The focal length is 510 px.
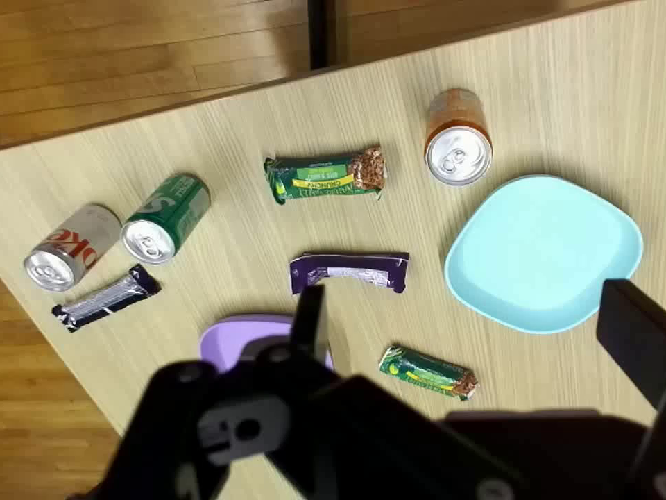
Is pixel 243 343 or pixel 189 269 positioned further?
pixel 243 343

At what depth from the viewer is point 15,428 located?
2263 mm

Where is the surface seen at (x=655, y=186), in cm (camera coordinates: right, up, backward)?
(33.3, 6.5, -50.0)

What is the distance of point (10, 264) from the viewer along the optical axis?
0.710m

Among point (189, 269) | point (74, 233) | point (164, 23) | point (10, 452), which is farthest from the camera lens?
point (10, 452)

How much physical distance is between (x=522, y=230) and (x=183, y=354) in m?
0.504

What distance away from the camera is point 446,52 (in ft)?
1.535

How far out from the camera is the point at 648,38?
43.0 centimetres

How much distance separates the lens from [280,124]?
0.536 m

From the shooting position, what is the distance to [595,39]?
439mm

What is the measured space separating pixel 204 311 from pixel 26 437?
208.6 cm

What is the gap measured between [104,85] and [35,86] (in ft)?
0.625

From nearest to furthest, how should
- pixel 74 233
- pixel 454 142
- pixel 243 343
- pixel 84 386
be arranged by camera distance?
pixel 454 142 < pixel 74 233 < pixel 243 343 < pixel 84 386

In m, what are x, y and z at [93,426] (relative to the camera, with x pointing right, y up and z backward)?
(-0.972, -0.716, -2.146)

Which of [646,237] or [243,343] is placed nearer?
[646,237]

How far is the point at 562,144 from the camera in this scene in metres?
0.494

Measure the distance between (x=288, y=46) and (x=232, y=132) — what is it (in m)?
0.729

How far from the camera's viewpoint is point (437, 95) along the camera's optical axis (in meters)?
0.488

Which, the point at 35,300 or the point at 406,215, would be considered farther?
the point at 35,300

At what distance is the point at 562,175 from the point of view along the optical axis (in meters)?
0.511

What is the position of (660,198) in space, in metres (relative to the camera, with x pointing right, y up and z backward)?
(0.342, 0.053, -0.506)

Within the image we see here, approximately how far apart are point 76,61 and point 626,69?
4.219 feet

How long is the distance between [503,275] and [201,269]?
377mm
